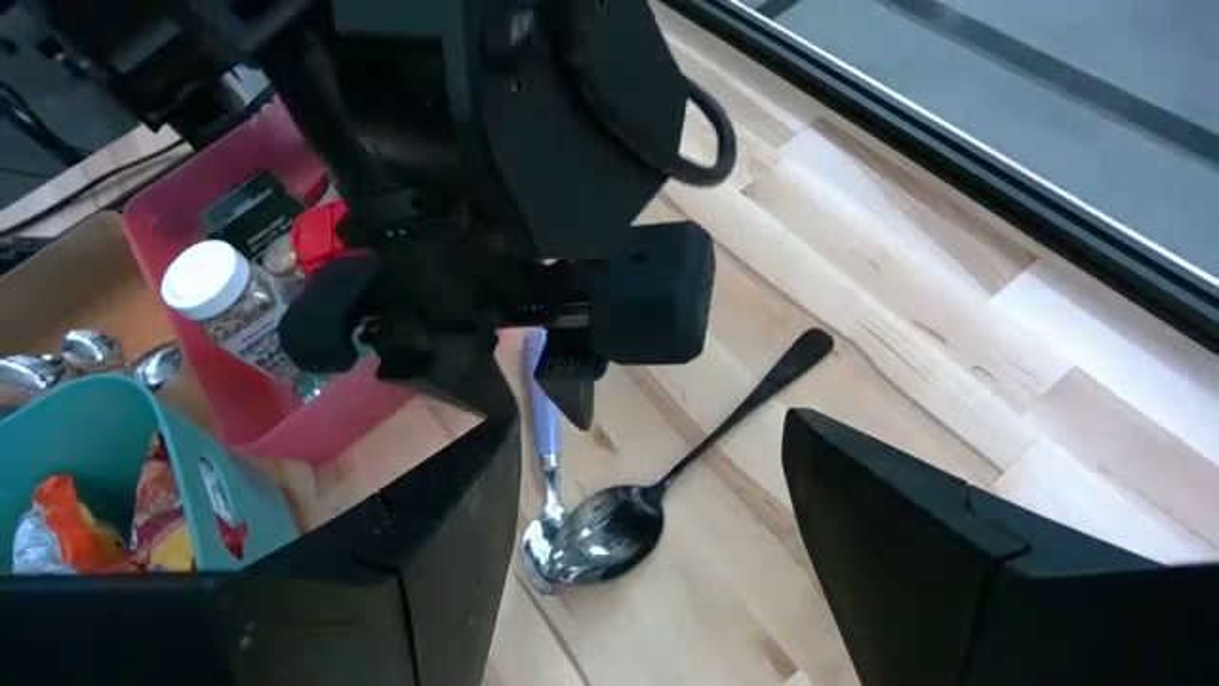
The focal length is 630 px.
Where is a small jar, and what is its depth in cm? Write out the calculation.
Position in the image: (218, 288)
Endpoints: (227, 350), (276, 289)
Size in the image = √((276 − 227)² + (350 − 289)²) = 78 px
Actual size ≈ 4.4 cm
Distance from the camera = focal length × actual size ÷ size in the image = 630 × 4.4 ÷ 78 = 35.5 cm
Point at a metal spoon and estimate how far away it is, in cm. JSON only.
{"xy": [606, 540], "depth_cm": 32.3}
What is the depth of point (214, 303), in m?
0.338
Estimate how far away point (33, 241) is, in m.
0.472
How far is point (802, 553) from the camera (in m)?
0.320
